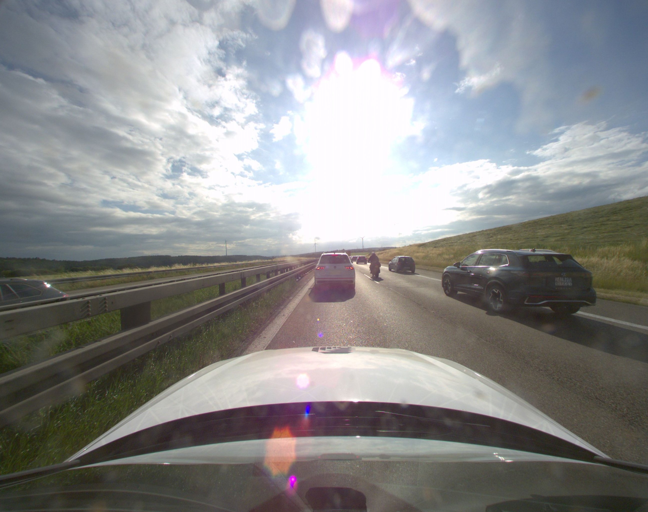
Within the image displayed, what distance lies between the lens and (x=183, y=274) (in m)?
25.8

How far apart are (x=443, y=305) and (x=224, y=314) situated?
19.4 feet

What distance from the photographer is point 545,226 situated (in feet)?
175

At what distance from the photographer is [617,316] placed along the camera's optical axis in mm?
5859

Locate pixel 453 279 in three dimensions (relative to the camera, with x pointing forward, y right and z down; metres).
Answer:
(8.53, 4.41, 0.87)

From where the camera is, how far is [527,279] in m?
5.38

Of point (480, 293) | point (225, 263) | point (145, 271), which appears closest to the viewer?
point (480, 293)

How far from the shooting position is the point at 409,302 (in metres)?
7.57

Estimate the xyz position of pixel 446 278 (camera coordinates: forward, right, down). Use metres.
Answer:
(8.99, 4.39, 0.89)

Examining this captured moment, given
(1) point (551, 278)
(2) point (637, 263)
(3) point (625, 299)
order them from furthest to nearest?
(2) point (637, 263)
(3) point (625, 299)
(1) point (551, 278)

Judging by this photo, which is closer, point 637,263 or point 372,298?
point 372,298

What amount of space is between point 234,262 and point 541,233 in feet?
179

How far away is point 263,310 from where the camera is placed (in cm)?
628

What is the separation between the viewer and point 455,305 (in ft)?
23.4

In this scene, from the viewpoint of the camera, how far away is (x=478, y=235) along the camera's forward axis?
250ft

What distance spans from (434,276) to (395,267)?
4614 millimetres

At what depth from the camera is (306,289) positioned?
11.0m

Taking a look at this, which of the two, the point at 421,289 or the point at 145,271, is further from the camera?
the point at 145,271

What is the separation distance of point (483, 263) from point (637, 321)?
123 inches

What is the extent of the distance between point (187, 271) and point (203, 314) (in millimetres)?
27180

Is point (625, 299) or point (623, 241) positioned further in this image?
point (623, 241)

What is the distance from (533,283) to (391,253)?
74.9 meters

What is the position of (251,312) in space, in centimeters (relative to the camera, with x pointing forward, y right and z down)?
(577, -182, 136)
